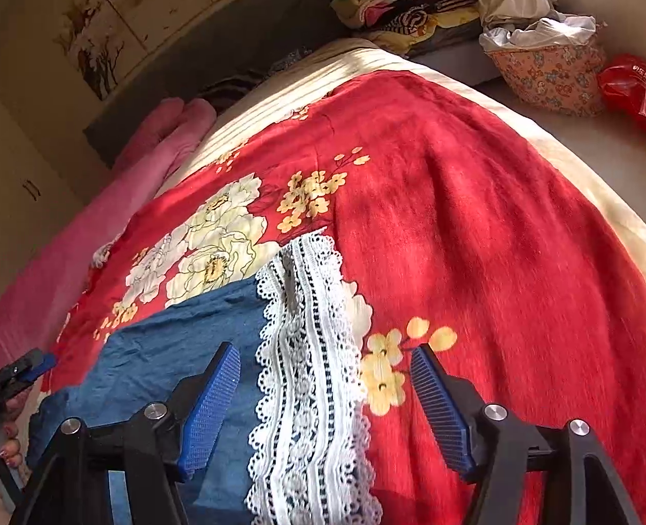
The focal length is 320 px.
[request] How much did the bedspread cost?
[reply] Can't tell from the photo.
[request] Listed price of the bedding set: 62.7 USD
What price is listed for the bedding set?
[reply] The bedding set is listed at 62.7 USD.
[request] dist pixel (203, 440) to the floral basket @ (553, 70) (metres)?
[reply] 1.378 meters.
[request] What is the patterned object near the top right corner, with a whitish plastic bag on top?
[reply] It looks like a basket or bin with a floral pattern.
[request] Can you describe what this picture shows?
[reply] A black gripper with blue ridged pads is held over a bed with a red floral cover, where a piece of blue fabric with white lace trim is laid out.
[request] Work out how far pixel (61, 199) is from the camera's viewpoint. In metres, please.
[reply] 2.189 meters.
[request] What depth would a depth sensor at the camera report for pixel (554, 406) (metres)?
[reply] 0.103 meters.
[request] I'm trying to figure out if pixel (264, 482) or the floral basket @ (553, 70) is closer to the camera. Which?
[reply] Pixel (264, 482).
